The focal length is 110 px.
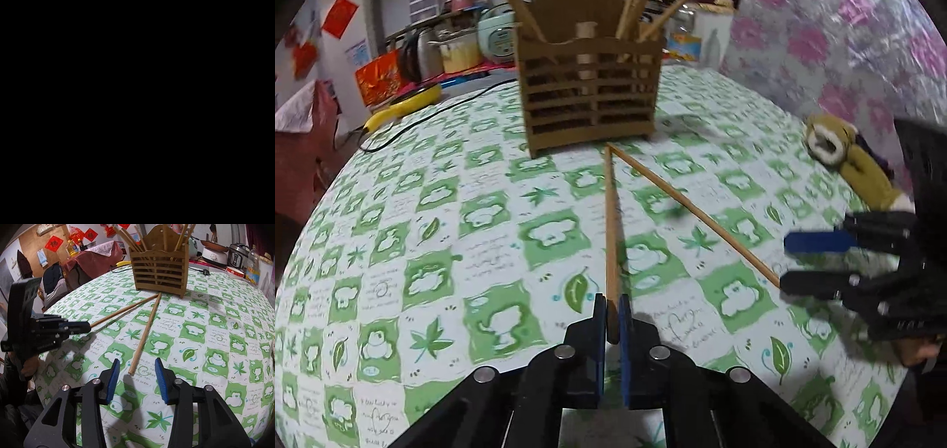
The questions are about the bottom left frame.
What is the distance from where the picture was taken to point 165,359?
0.449 ft

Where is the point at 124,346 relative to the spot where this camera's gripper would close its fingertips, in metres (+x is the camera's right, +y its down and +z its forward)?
(-0.022, -0.017, 0.034)

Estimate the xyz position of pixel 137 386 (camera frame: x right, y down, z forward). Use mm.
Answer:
(-1, 63, 118)

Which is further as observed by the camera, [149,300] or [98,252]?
[98,252]

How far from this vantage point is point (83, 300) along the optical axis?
31.2 centimetres

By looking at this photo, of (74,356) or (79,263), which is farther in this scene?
(79,263)

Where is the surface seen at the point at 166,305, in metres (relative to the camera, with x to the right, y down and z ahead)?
(0.063, -0.062, 0.220)

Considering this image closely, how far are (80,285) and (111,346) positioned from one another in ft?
7.693

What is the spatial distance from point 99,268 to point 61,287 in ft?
2.248

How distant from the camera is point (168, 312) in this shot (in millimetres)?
204

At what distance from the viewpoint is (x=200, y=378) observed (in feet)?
0.352

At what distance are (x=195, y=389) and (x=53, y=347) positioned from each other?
17.1 centimetres

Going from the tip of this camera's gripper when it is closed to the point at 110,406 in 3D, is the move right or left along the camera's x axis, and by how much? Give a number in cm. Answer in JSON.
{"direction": "left", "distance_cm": 3.3}

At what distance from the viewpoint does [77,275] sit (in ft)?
5.510

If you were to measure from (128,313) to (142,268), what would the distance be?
13.2 cm

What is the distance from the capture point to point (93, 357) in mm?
156

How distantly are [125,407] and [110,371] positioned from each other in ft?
0.175

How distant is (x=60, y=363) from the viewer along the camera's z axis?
0.152 metres

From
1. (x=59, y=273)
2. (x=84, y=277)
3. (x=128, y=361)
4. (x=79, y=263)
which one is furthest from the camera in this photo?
(x=84, y=277)

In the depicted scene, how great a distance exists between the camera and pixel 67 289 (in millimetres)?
1154

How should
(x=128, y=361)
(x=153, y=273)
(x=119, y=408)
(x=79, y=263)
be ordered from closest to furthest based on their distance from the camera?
1. (x=119, y=408)
2. (x=128, y=361)
3. (x=153, y=273)
4. (x=79, y=263)

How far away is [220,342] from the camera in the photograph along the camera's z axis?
0.133 meters

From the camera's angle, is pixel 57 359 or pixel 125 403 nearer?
pixel 125 403

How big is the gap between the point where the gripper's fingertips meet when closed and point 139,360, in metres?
0.014

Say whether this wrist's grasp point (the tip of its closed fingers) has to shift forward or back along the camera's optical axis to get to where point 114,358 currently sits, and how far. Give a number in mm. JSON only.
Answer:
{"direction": "forward", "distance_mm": 21}

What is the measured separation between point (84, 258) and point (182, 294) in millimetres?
1592

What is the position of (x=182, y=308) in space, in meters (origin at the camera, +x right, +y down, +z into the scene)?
(0.095, -0.055, 0.205)
